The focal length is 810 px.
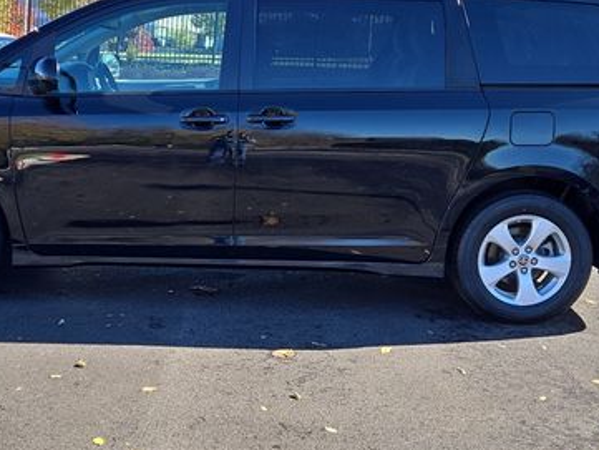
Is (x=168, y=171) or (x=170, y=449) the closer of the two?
(x=170, y=449)

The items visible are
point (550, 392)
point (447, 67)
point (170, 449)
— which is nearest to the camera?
point (170, 449)

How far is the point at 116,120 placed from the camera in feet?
14.4

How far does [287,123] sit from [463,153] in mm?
990

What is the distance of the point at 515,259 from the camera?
471 centimetres

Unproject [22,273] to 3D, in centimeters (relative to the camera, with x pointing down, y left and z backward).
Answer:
(32, 185, -529)

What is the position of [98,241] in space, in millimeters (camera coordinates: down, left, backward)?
(95, 1149, -4549)

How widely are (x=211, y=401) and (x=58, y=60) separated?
2192 millimetres

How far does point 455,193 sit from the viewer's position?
458 centimetres

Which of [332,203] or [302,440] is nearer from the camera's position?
[302,440]

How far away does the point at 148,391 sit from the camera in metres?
3.60

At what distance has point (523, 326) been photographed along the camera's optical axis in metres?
4.79

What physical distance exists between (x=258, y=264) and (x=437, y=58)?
1542 millimetres

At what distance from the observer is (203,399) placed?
3.56 meters

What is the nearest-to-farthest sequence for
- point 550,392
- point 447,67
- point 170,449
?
point 170,449 → point 550,392 → point 447,67

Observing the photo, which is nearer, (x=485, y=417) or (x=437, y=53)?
(x=485, y=417)

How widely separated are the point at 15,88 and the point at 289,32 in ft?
5.18

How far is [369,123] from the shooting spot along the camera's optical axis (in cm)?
447

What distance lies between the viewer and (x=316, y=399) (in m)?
3.63

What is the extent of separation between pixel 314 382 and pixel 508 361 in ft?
3.60

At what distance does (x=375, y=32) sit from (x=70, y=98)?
1755 millimetres

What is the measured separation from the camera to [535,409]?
3.69m

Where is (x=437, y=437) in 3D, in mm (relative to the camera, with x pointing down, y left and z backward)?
(867, -559, -3356)
